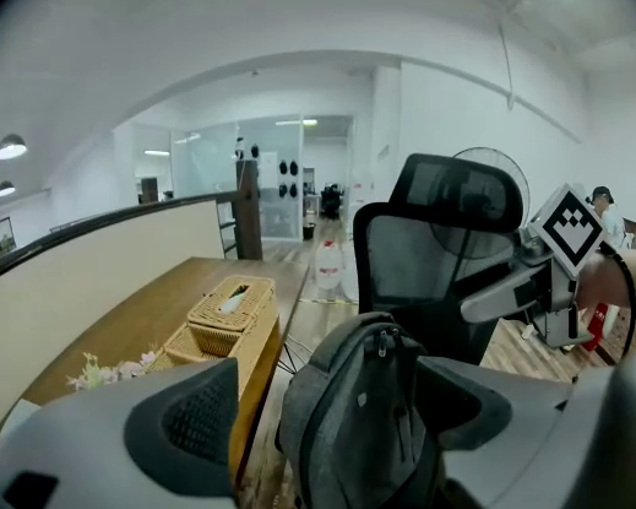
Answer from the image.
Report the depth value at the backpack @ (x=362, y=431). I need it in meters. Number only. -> 0.22
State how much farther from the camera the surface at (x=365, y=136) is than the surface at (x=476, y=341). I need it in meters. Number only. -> 2.44
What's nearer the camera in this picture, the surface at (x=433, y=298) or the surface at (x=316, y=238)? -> surface at (x=433, y=298)
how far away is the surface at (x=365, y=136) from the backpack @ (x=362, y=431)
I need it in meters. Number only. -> 3.61
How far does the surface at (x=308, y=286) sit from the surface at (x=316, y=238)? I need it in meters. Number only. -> 1.88
